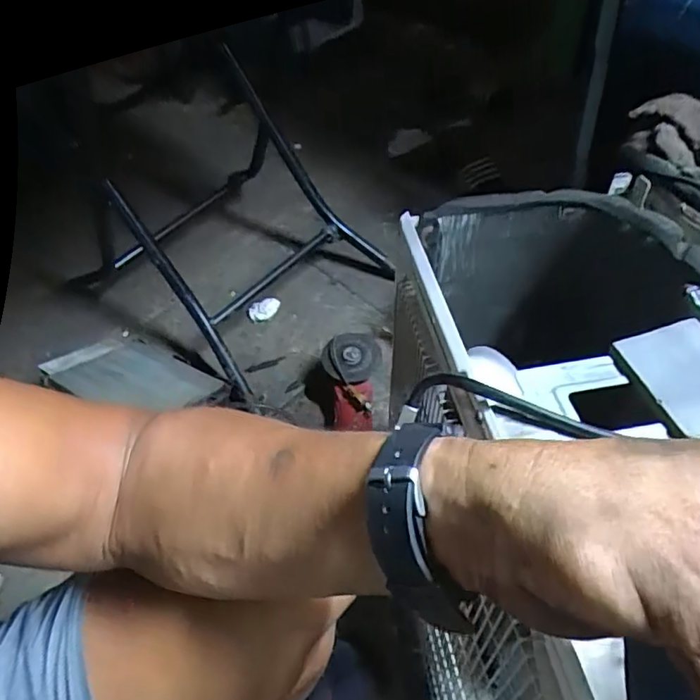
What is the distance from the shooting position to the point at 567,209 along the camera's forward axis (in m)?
0.522

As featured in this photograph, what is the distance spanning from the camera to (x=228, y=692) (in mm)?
350

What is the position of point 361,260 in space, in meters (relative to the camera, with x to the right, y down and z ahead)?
(0.025, -0.188, 1.186)

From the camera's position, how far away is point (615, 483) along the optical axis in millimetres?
170

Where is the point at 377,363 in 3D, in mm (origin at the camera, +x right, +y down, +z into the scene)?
(46, 23, 958)

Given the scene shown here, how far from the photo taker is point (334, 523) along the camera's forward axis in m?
0.232

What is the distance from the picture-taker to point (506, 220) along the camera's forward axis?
0.527 metres

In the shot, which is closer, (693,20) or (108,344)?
(693,20)

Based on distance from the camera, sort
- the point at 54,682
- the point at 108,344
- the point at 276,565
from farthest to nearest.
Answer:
the point at 108,344
the point at 54,682
the point at 276,565

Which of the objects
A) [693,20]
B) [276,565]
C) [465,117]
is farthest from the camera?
[465,117]

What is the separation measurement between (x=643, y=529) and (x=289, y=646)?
0.265 metres

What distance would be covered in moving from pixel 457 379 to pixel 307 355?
2.249ft

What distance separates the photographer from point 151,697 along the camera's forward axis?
0.354m

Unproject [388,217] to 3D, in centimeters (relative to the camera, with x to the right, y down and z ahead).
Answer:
(8.2, -28.3, 120.3)

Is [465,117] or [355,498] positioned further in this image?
[465,117]

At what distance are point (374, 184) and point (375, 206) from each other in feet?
0.182

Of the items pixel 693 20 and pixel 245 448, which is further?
pixel 693 20

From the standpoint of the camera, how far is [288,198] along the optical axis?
1312 millimetres

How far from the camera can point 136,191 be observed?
3.718 ft

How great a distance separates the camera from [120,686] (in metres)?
0.358

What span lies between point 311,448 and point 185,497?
0.076 metres

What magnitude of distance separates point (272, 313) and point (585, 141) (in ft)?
2.406

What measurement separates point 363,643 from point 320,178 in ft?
3.437
